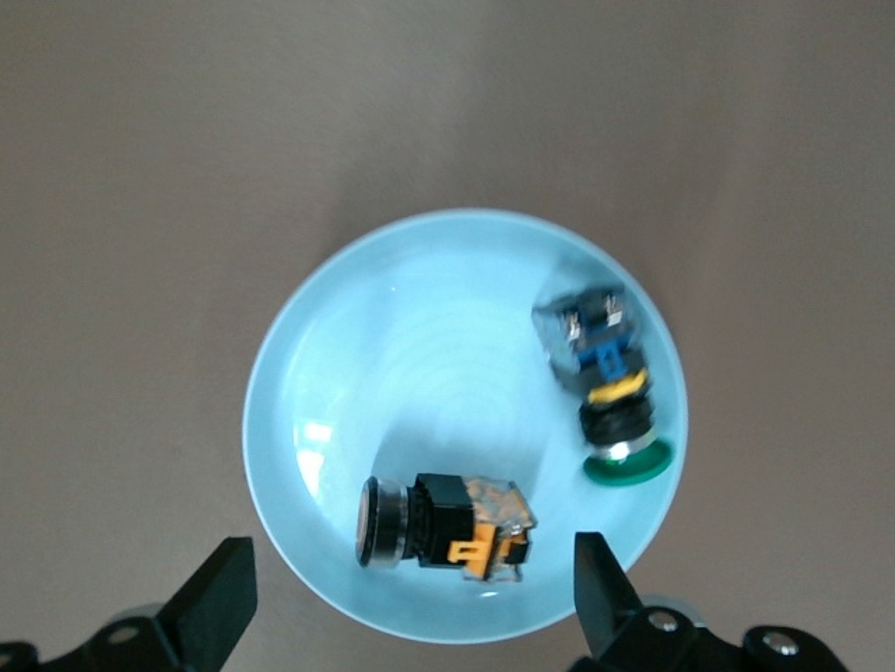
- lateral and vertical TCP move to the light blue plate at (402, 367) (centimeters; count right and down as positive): -1.1, -4.5
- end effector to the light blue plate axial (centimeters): 7.5
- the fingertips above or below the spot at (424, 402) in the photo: below
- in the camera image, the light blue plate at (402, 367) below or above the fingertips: above
